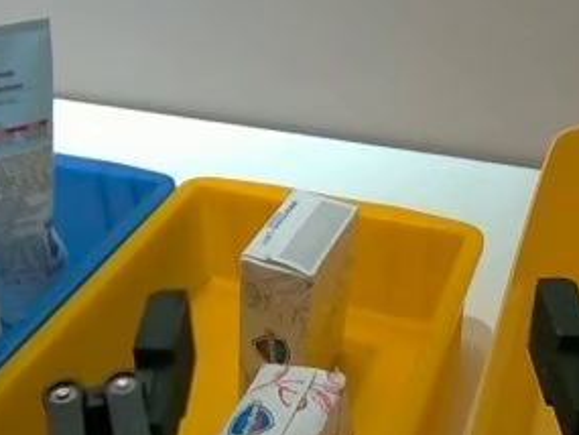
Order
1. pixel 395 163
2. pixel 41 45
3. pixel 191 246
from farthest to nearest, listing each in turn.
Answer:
pixel 395 163 > pixel 191 246 > pixel 41 45

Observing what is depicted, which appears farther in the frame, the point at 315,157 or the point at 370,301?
the point at 315,157

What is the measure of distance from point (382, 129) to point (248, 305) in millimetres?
322

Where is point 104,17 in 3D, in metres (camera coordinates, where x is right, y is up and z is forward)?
(-0.152, 0.166, 0.668)

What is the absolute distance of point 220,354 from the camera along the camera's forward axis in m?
0.445

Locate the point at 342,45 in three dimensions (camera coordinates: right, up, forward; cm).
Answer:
(4.0, 13.0, 60.5)

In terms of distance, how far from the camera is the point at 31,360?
352mm

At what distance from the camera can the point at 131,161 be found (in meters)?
0.630

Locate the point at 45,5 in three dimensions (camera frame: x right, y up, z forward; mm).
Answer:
(-205, 179, 682)

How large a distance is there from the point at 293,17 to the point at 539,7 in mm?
182

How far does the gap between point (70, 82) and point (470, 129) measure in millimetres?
355

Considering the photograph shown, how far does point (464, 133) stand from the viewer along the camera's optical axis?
0.615 metres

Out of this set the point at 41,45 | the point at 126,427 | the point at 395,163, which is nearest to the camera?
the point at 126,427

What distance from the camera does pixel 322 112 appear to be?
0.650 meters

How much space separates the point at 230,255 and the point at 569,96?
0.270 metres

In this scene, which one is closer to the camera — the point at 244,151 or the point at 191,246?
the point at 191,246

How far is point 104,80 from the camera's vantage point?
27.73 inches

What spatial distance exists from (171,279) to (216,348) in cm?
4.8

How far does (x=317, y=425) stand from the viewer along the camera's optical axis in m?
0.253

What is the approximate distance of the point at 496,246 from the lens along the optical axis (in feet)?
1.712

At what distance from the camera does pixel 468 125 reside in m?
0.610

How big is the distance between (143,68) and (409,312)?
34.7cm

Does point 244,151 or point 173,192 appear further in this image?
point 244,151
